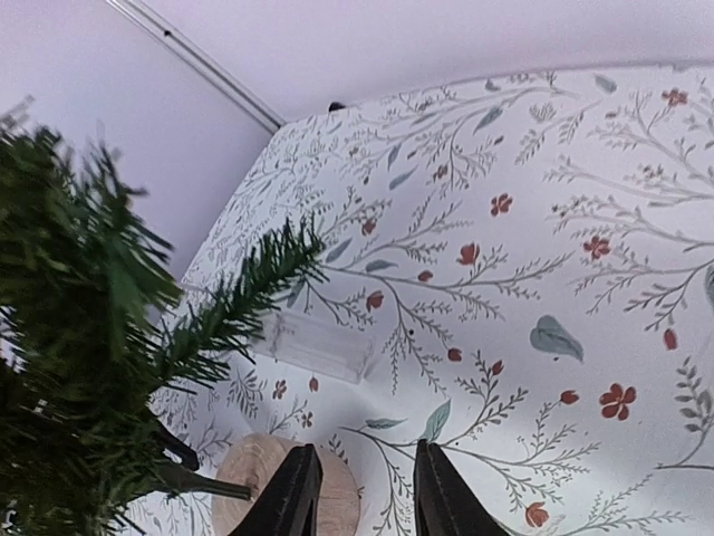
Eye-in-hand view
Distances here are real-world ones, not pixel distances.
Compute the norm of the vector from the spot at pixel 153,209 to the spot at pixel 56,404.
approx. 22.8 inches

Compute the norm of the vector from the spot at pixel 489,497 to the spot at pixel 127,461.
approx. 6.3 inches

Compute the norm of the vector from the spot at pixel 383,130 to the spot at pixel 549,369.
approx. 11.9 inches

